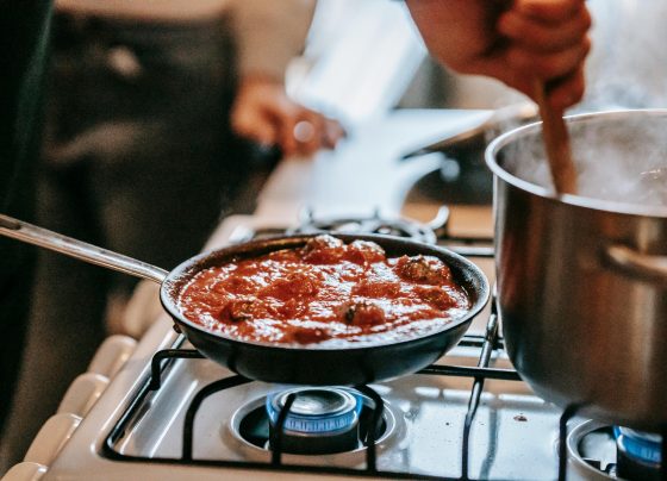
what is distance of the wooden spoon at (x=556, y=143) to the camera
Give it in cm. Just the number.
100.4
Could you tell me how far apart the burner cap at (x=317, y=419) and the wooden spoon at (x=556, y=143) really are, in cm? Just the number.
26.6
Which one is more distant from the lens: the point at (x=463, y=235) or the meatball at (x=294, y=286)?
point at (x=463, y=235)
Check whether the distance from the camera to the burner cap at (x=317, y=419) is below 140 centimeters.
yes
